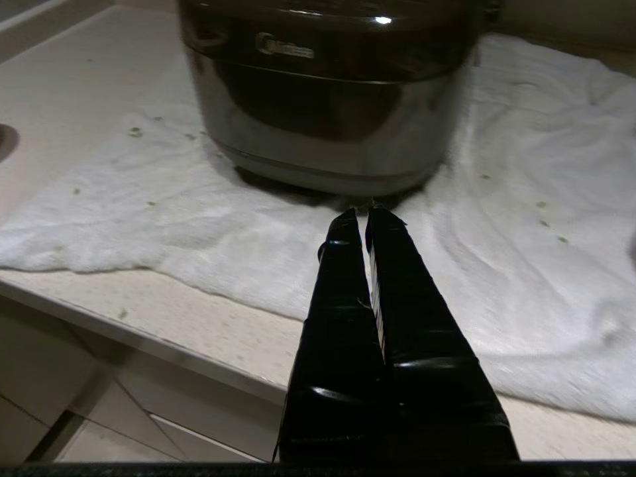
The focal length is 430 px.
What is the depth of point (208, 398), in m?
0.477
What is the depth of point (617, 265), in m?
0.380
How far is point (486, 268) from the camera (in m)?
0.373
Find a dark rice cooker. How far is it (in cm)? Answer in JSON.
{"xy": [334, 87], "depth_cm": 30.9}
